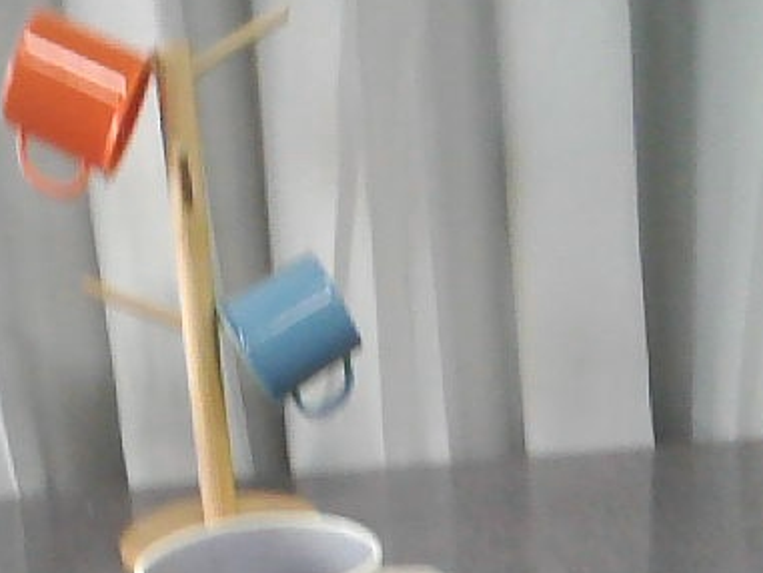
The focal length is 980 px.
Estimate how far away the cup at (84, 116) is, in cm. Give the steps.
Actual size ≈ 7.2 cm
Opposite edges: (5, 83), (128, 135)
Apparent size = √((128 − 5)² + (135 − 83)²) = 134 px
Distance from the camera = focal length × actual size ÷ apparent size = 980 × 7.2 ÷ 134 = 52.7 cm
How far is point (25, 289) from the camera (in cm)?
78.0
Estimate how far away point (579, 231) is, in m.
0.714
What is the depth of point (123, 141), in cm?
56.9
